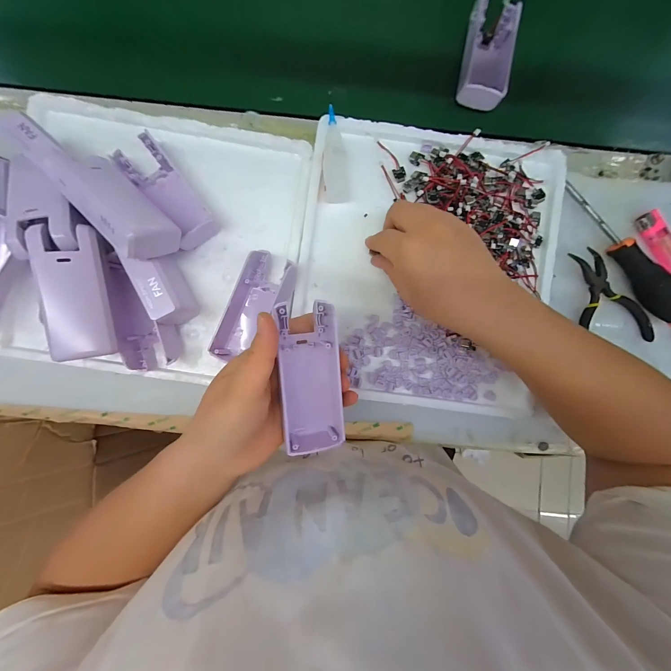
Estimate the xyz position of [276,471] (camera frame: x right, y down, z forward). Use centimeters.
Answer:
(-4.9, 11.4, 23.6)

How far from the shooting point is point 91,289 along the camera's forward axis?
0.743 feet

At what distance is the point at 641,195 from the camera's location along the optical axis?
304mm

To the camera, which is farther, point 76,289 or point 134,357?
point 134,357

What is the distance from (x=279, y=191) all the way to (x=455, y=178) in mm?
173

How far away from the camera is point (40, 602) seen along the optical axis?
201 millimetres

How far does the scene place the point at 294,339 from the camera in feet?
0.716

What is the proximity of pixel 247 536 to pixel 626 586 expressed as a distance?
226 mm

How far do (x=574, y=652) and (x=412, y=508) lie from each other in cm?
9.3

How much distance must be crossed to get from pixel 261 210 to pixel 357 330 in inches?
6.08

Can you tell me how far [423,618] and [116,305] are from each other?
32.7 cm

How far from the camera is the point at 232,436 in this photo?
0.592 feet

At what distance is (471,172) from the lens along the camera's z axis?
0.896ft

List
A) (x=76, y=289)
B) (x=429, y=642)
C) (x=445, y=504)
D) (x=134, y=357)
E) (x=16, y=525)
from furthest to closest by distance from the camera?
(x=16, y=525), (x=134, y=357), (x=76, y=289), (x=445, y=504), (x=429, y=642)

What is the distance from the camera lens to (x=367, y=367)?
0.939 ft

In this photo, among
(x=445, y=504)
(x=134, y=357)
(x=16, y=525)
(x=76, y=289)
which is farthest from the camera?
(x=16, y=525)

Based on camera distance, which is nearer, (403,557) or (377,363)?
(403,557)

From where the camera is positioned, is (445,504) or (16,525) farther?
(16,525)

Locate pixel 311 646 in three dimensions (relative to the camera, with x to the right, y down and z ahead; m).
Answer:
(-0.012, 0.158, 0.144)

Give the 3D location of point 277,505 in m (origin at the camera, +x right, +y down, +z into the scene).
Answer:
(-0.041, 0.119, 0.197)

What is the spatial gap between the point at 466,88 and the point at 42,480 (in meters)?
0.683

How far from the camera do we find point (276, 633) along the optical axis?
147 millimetres

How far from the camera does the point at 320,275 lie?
0.939ft
